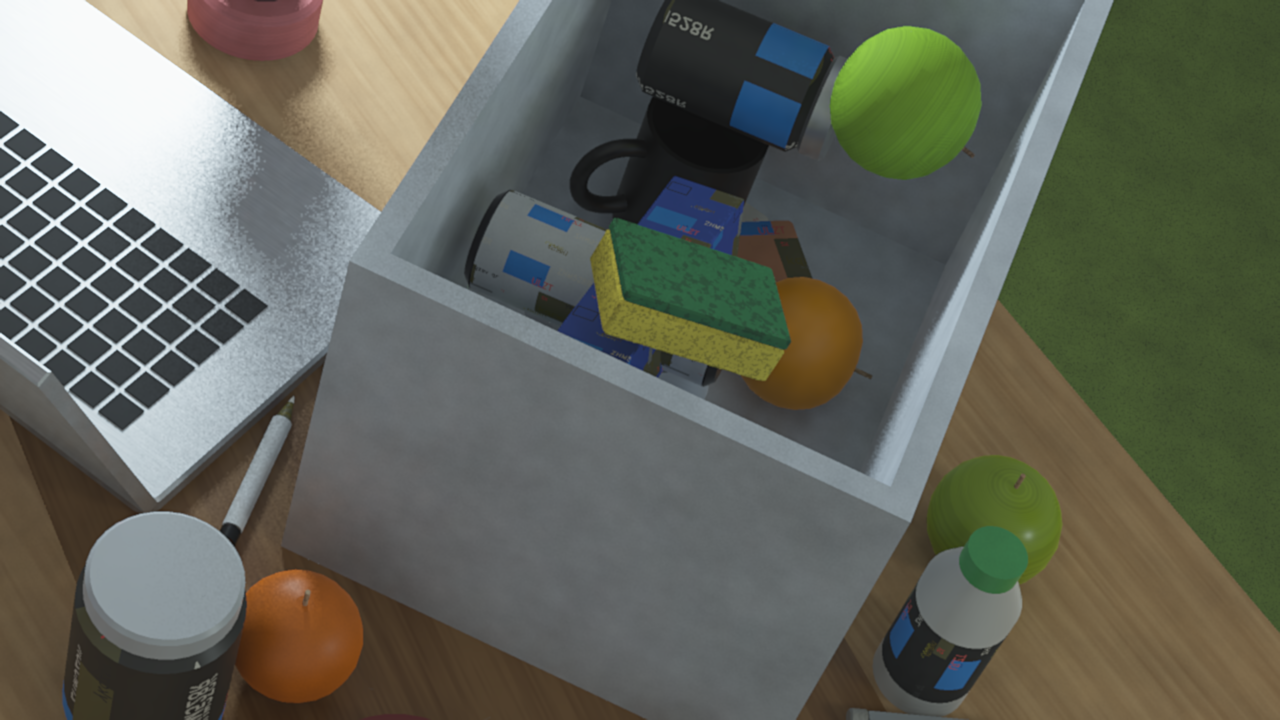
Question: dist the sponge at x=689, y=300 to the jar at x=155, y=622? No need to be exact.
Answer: 28 cm

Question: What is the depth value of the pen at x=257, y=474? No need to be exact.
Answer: 123 cm

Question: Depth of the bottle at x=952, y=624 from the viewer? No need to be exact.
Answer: 119 cm

